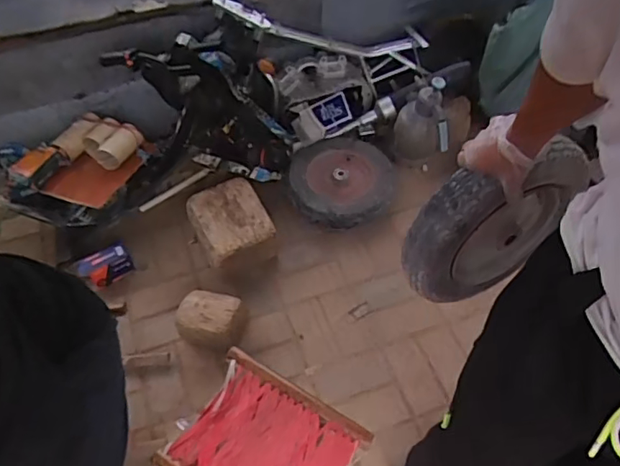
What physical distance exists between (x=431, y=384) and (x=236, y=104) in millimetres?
858

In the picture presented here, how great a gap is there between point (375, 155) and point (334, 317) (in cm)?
50.5

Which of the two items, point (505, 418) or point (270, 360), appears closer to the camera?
point (505, 418)

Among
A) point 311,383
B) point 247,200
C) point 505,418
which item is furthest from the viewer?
point 247,200

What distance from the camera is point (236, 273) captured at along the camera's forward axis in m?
1.446

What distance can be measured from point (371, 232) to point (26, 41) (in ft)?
3.299

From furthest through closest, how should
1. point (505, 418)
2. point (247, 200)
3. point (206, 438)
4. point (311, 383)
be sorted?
1. point (247, 200)
2. point (311, 383)
3. point (206, 438)
4. point (505, 418)

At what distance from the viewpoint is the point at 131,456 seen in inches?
47.95

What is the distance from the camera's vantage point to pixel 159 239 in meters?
1.653

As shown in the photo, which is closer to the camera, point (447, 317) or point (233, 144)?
point (447, 317)

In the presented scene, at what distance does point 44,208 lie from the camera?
1449 millimetres

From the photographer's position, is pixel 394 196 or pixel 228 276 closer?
pixel 228 276

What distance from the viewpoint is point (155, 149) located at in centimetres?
158.4

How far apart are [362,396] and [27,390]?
2.807ft

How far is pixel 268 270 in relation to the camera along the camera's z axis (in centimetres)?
147.1

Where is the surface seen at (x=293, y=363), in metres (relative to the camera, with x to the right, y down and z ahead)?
(-0.040, 0.322, 1.367)

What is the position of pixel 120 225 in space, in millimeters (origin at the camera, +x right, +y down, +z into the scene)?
(-551, -21, 1601)

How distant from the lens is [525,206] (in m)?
0.902

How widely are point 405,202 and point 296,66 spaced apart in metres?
0.504

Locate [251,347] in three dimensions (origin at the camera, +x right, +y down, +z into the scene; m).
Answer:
(-0.145, 0.283, 1.364)

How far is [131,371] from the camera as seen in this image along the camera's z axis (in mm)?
1329

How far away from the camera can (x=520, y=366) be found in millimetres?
596

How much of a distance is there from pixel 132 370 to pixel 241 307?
0.981ft
